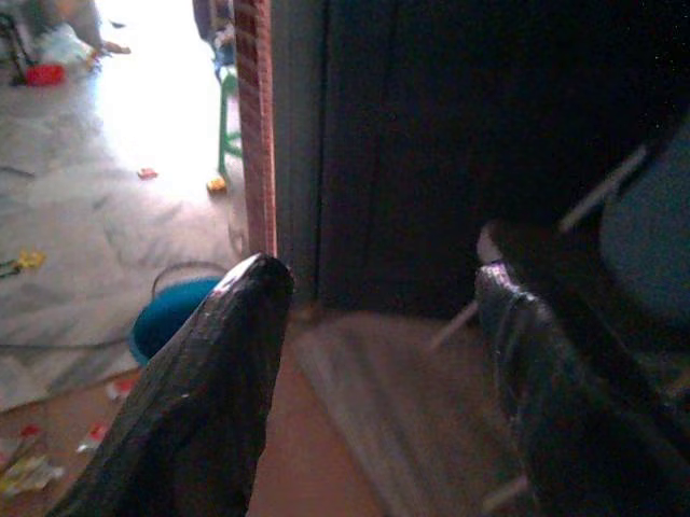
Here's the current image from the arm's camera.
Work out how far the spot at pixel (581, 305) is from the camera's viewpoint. 7.3 cm
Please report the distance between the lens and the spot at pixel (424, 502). 81.7 cm
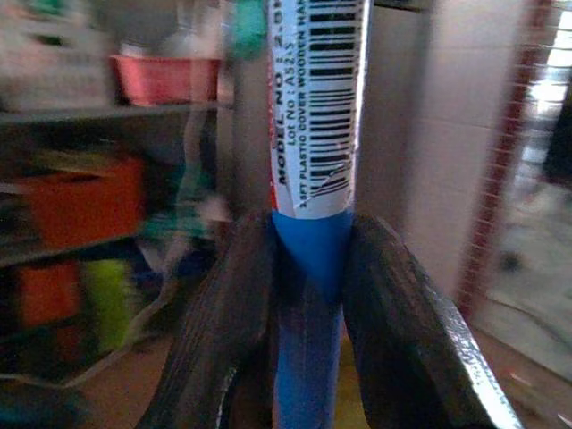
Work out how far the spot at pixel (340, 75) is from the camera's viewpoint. 6.4 cm
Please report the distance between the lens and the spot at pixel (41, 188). 86.0 cm
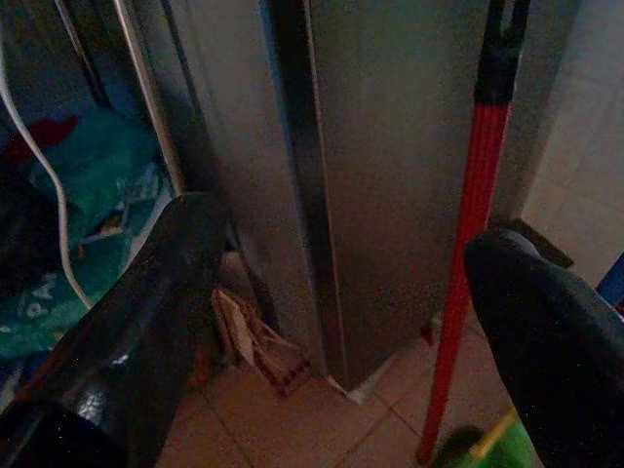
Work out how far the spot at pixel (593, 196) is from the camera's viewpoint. 82.9 cm
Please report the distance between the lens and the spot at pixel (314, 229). 46.3 cm
